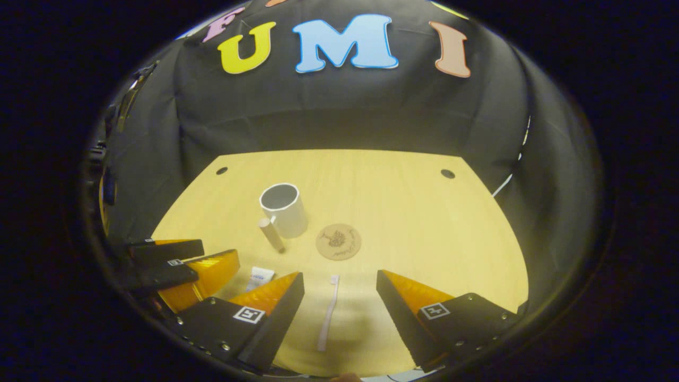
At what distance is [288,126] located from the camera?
60.4 centimetres

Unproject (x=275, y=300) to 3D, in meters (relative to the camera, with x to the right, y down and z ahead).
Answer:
(-0.043, 0.079, 0.088)

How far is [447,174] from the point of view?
47.6 centimetres

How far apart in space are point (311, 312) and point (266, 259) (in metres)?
0.139

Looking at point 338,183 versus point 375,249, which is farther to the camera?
point 338,183

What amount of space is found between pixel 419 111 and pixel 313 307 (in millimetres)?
655

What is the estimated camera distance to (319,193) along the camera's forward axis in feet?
1.437

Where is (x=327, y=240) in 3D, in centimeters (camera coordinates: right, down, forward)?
(-2.2, 9.3, 30.4)

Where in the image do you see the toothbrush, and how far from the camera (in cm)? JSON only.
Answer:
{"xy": [328, 314], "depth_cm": 19.5}

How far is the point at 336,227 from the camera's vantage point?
32.7 centimetres

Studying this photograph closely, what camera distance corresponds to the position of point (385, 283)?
12.9 cm

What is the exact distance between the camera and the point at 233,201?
434mm

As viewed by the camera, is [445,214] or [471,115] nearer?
[445,214]

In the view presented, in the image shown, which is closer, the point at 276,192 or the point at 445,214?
the point at 276,192

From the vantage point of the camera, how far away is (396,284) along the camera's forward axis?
114 millimetres

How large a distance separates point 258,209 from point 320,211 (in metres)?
0.167

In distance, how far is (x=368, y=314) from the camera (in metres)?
0.197

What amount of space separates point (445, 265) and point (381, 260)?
12.9 cm
